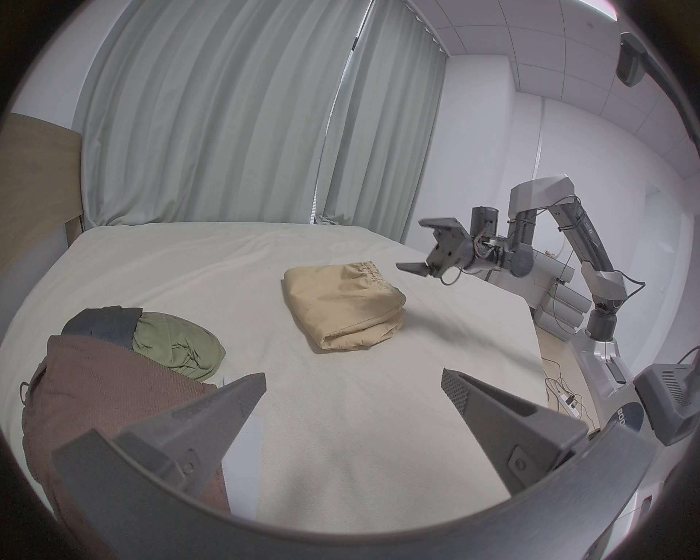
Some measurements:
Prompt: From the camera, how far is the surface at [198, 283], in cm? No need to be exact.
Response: 36 cm

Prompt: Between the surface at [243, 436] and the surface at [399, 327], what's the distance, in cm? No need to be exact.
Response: 33 cm

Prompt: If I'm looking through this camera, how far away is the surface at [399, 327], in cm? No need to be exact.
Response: 39 cm

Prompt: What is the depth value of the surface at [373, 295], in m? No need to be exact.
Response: 0.42 m

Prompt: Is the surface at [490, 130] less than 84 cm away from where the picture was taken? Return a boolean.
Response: False

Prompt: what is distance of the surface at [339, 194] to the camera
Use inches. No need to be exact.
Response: 56 in

